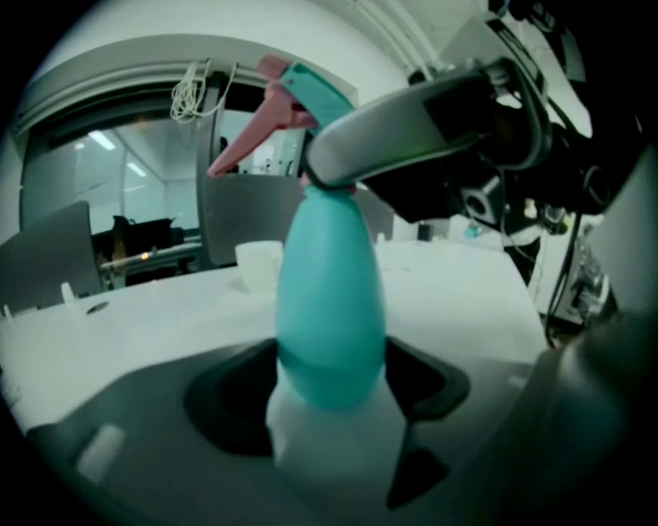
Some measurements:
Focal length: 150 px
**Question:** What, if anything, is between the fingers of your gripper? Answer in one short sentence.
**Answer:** A teal spray bottle with a pink trigger is between the gripper's fingers.

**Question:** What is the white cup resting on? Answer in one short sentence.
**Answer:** The white cup is on the white table.

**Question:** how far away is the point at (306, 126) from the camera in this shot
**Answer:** 6.9 cm.

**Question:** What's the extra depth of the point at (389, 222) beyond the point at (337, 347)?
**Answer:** Estimated 68.4 cm.

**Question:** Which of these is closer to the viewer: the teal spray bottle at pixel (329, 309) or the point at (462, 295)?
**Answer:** the teal spray bottle at pixel (329, 309)

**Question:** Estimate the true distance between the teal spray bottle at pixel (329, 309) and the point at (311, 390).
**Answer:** Around 6.1 cm, point to point.

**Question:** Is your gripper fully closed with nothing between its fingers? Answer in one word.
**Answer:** No

